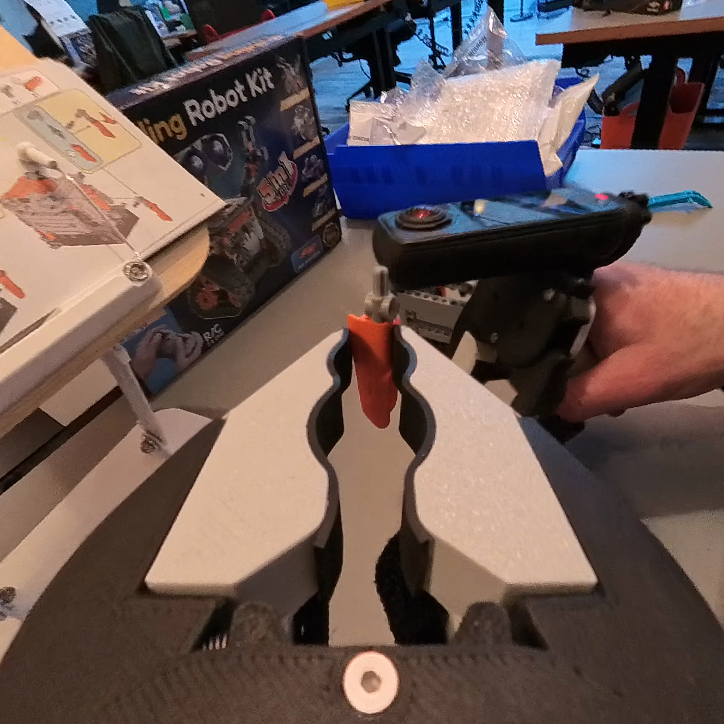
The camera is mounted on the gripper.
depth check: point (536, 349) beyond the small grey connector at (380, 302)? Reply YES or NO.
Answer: YES
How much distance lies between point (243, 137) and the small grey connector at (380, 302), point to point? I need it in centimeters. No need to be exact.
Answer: 38 centimeters
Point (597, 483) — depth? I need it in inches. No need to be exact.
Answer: 3 inches
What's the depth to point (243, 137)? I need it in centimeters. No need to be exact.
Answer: 43 centimeters
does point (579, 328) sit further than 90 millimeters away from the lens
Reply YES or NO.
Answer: YES
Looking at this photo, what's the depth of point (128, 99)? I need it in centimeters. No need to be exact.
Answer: 36 centimeters
